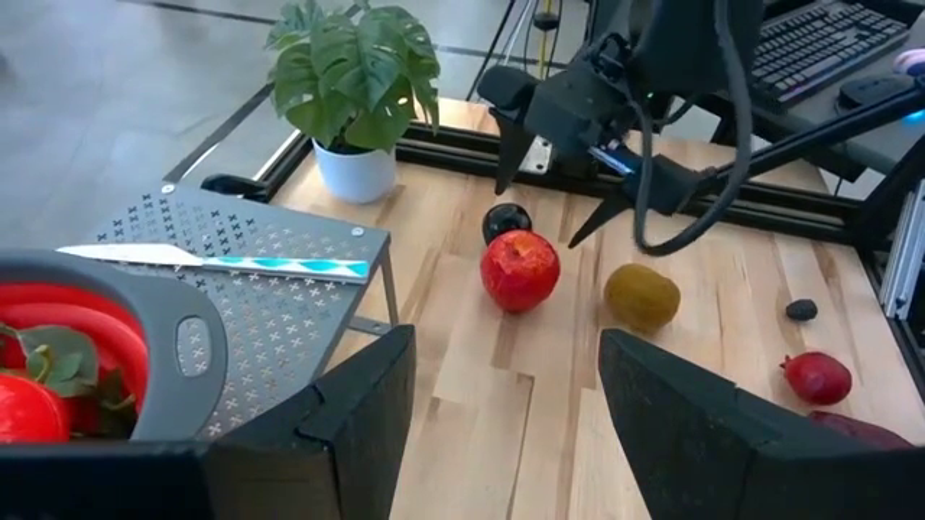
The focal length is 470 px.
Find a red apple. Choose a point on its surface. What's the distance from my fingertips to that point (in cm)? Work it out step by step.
Where the fingertips would meet: at (510, 346), depth ~ 11.0 cm
Red apple: at (518, 259), depth ~ 44.9 cm
Forward = object depth - fingertip depth = 44.9 - 11.0 = 33.9 cm
Right of the fingertips ~ 3.9 cm
Down from the fingertips ~ -2.4 cm
Total distance = sqrt(forward**2 + right**2 + down**2) = sqrt(33.9**2 + 3.9**2 + (-2.4)**2) = 34.2 cm
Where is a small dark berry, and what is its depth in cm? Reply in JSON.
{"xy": [801, 309], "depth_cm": 49.0}
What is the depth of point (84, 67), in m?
2.465
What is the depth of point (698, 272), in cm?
53.8
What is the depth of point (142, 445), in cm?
3.6
